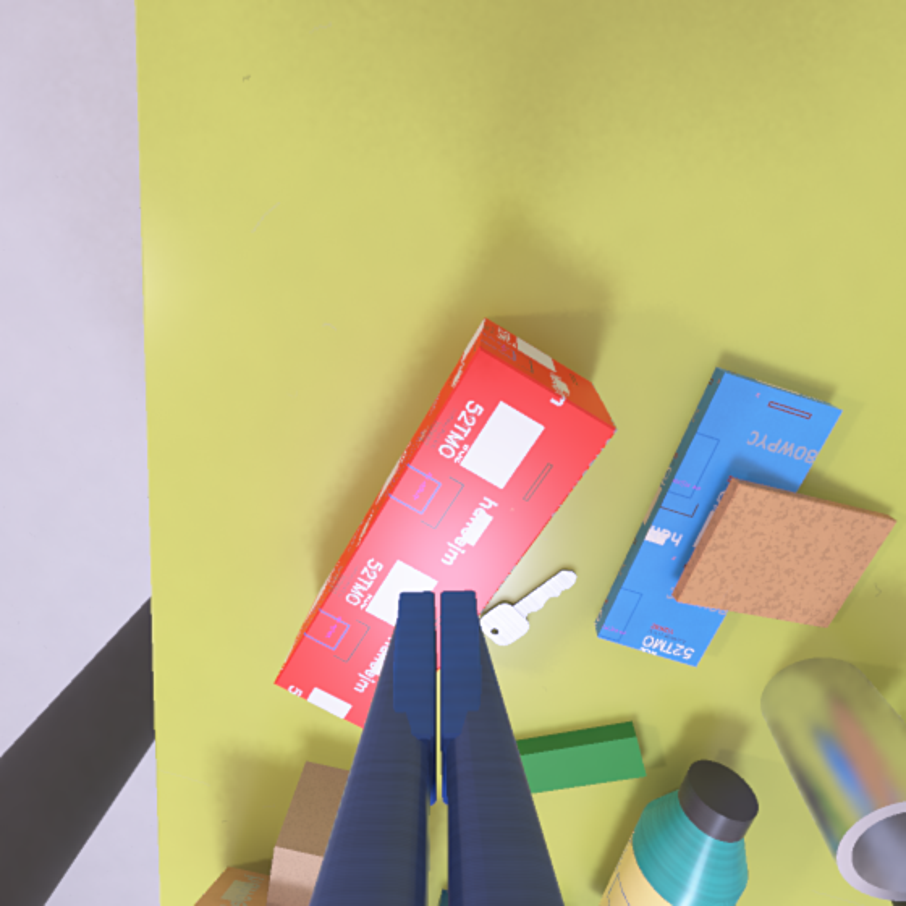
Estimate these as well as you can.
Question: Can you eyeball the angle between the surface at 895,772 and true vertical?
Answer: 0°

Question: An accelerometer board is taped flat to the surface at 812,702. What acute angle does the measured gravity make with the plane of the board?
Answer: 2°

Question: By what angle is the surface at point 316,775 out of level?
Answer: 90°

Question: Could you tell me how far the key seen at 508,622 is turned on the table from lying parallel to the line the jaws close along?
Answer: 43°

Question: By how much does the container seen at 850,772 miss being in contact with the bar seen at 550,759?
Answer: 5.7cm

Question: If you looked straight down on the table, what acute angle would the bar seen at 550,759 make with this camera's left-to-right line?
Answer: 17°

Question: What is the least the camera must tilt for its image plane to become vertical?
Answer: 69°

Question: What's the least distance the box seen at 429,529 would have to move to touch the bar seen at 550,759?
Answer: 7.0cm

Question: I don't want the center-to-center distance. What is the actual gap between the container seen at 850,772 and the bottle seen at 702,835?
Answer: 2.0cm

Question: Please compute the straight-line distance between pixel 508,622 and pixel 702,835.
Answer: 12.1cm

